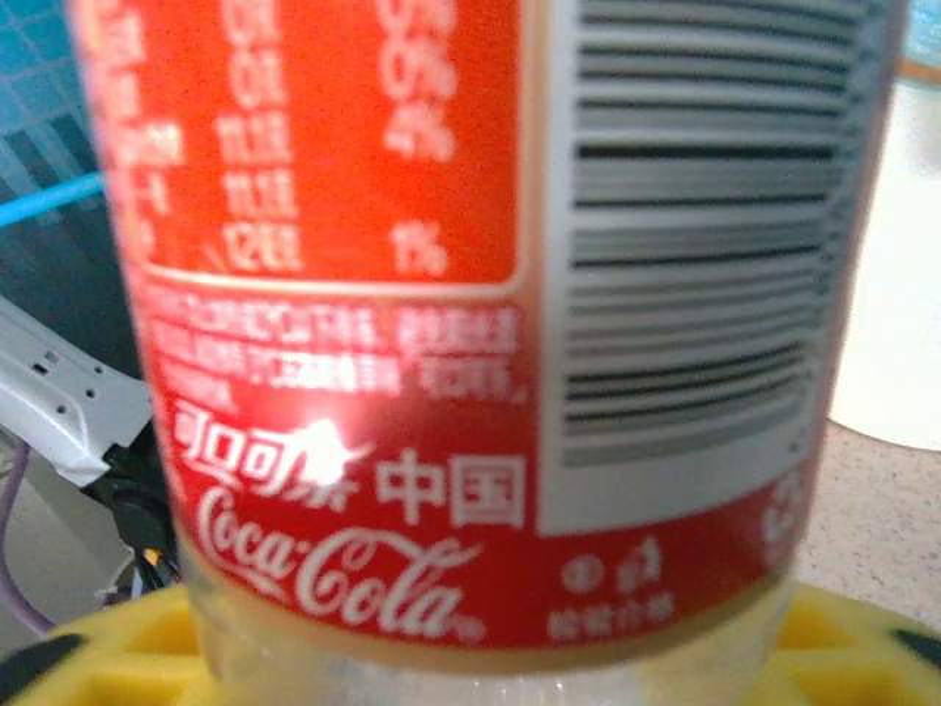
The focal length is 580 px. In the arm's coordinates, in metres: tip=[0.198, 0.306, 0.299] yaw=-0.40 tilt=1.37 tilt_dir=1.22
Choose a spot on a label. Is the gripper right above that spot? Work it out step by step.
Label: at (485, 272)
Going straight down, the gripper lands at: (481, 572)
Gap right in the picture: about 0.013 m
Gap up in the picture: about -0.010 m, after correcting for the viewing angle (in raw pixels, the point is above the landing spot)
Picture right, in the arm's axes = (cos(yaw), sin(yaw)) = (cos(-0.40), sin(-0.40)) = (0.921, -0.389)
Picture up, in the arm's axes = (-sin(yaw), cos(yaw)) = (0.389, 0.921)
Move = gap right * picture right + gap up * picture up = 0.013 * (0.921, -0.389) + (-0.010) * (0.389, 0.921) = (0.008, -0.014) m
New position = tip + move = (0.198, 0.306) + (0.008, -0.014) = (0.206, 0.292) m
Distance to move = sqrt(0.008^2 + (-0.014)^2) = 0.016 m
Lined up (within 0.02 m)? 0.016 < 0.02, so yes
